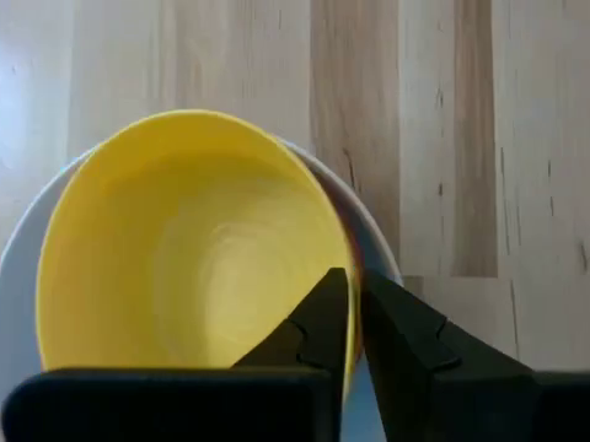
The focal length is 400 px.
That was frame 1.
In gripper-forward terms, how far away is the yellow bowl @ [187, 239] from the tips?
3.5 cm
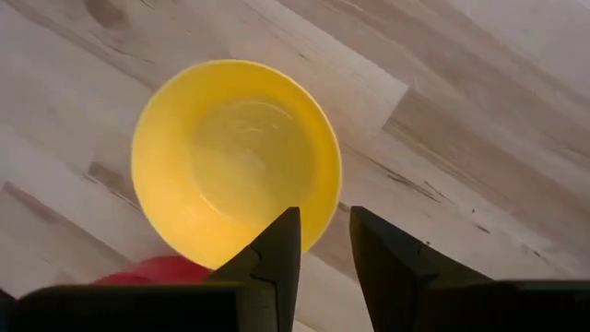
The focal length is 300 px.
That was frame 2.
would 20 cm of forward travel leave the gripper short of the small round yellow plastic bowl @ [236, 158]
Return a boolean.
false
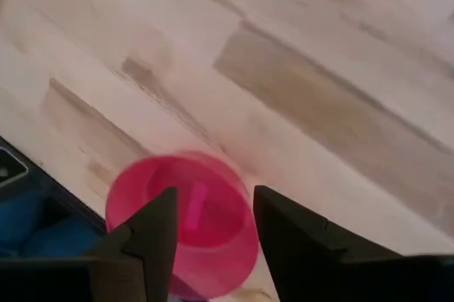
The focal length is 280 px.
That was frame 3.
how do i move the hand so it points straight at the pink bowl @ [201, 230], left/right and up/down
0.5 cm left, 10.2 cm down
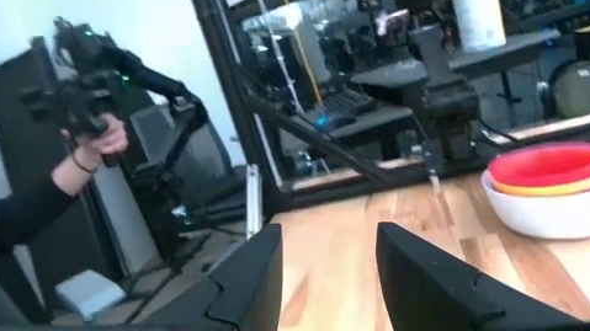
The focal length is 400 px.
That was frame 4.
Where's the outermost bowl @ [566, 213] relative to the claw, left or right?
right
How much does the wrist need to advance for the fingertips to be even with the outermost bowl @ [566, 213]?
27.2 cm
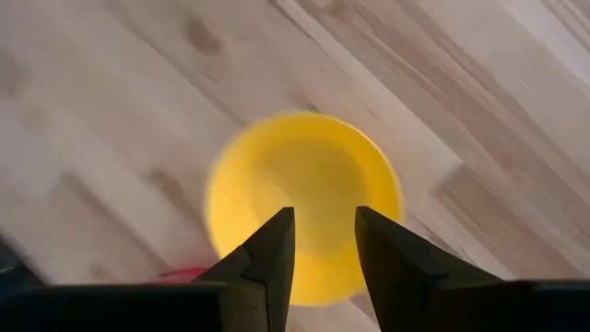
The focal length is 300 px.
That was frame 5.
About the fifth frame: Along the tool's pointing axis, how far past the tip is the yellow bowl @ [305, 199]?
11.0 cm
